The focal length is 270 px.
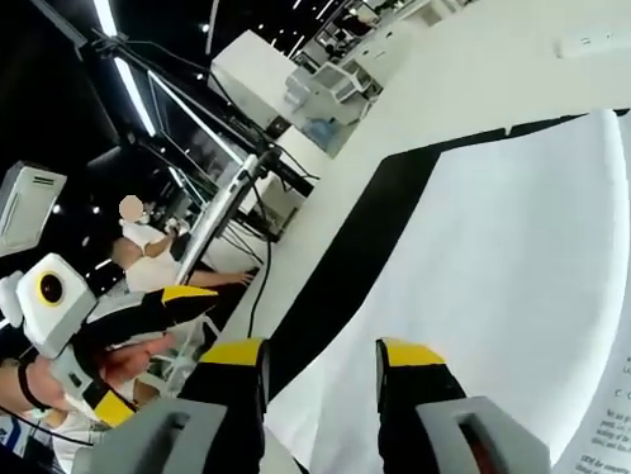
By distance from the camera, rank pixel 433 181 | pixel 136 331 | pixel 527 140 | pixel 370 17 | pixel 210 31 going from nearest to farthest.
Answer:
pixel 527 140 → pixel 136 331 → pixel 433 181 → pixel 210 31 → pixel 370 17

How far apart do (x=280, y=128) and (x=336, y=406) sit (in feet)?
14.69

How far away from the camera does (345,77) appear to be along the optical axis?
263.8cm

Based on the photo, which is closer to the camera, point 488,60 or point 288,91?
point 488,60

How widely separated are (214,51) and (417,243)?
16.444ft

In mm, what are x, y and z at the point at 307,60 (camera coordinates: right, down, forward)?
(-159, -3281, 4197)

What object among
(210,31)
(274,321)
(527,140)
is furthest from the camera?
(210,31)

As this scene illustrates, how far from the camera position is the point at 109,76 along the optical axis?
5.981 ft

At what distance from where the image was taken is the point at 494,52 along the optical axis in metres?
0.25

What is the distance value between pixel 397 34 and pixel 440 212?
2433 millimetres

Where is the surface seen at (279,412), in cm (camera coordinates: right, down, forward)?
(-3.2, 15.6, 19.9)

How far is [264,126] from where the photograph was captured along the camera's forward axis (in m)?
4.40

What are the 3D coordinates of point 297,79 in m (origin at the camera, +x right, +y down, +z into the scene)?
(-0.253, -2.137, 3.178)

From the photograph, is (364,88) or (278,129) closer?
(364,88)

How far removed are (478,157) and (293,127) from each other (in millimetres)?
1822

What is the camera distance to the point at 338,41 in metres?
3.85

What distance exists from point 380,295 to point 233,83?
4.60 meters

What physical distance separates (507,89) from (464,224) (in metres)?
0.18

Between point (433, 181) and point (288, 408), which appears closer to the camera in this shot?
point (288, 408)

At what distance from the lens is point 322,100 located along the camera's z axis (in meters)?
3.27

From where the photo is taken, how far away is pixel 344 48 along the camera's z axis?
3.85 meters

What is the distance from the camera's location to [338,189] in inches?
16.14

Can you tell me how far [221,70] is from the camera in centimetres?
360.6
